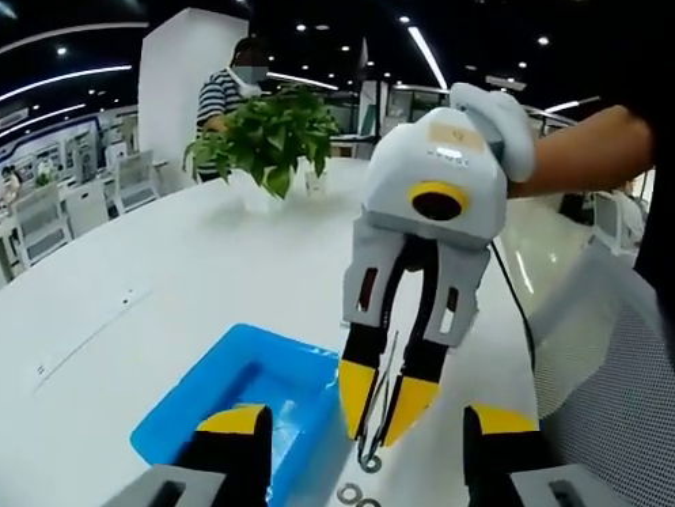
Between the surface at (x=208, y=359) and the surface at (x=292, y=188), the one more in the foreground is the surface at (x=208, y=359).
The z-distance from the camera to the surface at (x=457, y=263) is sixteen centimetres.
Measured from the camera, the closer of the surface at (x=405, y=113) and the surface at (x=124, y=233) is the surface at (x=124, y=233).
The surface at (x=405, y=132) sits twelve centimetres from the camera.
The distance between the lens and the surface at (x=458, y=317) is fifteen centimetres.
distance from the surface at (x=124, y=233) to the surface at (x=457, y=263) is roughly eighty-six centimetres
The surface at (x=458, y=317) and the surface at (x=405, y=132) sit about ten centimetres from each other.
